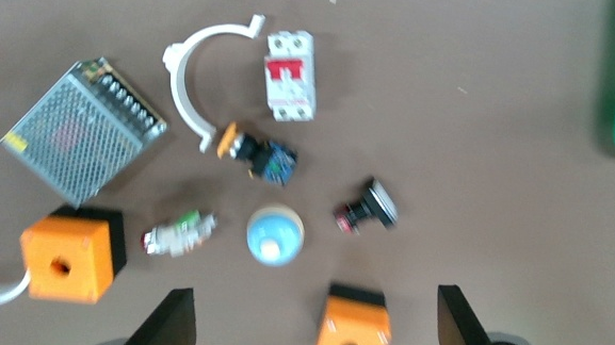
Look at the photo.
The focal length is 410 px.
How far sideways must you move the gripper to be aligned with the white curved clip located at (176, 56)? In metres, please.
0.151 to the left
Seen from my wrist camera, is the white curved clip located at (176, 56) above or below my line, and how far? In metres, please.
0.117 up
How deep is the white curved clip located at (176, 56) relative to the fingertips, in the gripper's pointing direction? In metres, please. Number only.
0.257
